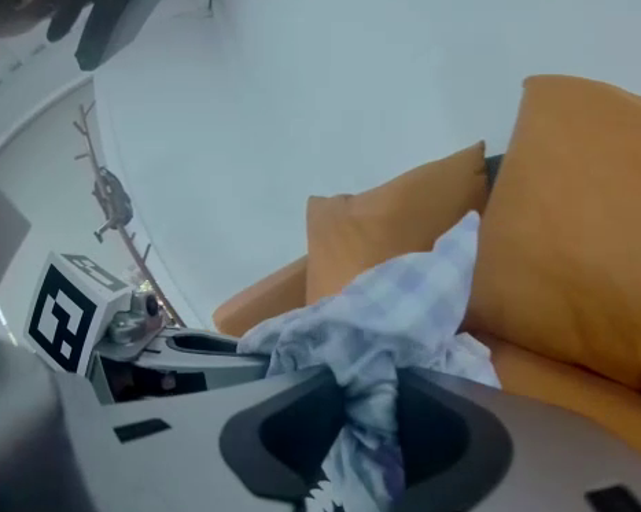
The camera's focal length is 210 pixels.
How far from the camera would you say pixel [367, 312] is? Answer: 0.098 metres
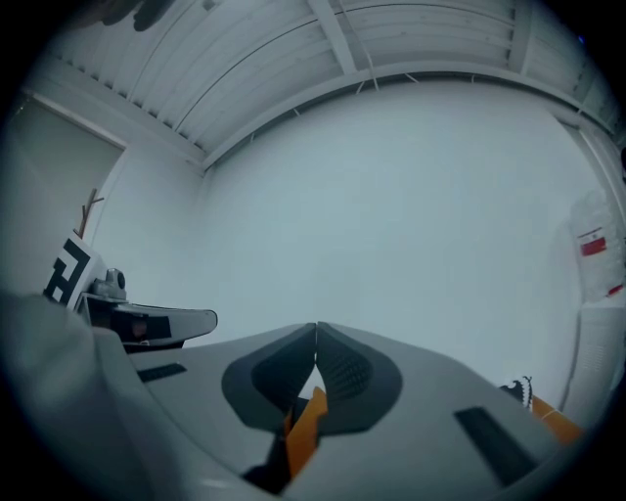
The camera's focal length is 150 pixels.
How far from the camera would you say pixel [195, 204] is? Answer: 1.347 metres
